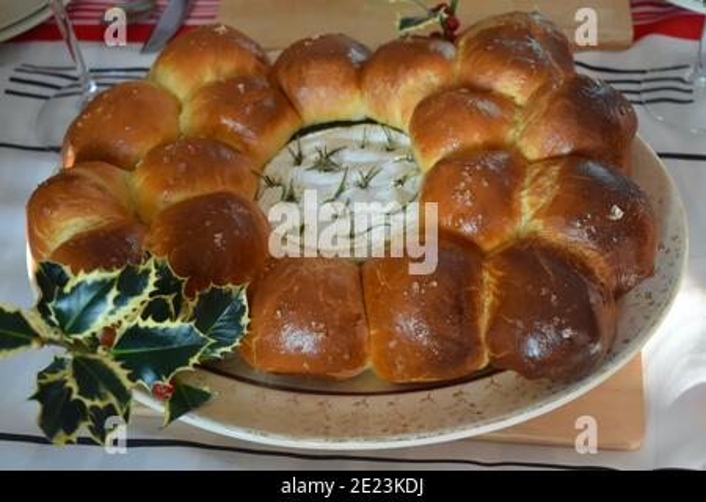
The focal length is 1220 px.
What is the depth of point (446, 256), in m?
0.776
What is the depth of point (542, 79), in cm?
87.8
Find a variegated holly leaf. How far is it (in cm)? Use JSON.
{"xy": [99, 300], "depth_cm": 66.2}
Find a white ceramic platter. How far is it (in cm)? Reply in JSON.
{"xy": [436, 403], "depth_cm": 76.3}
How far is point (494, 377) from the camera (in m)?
0.777
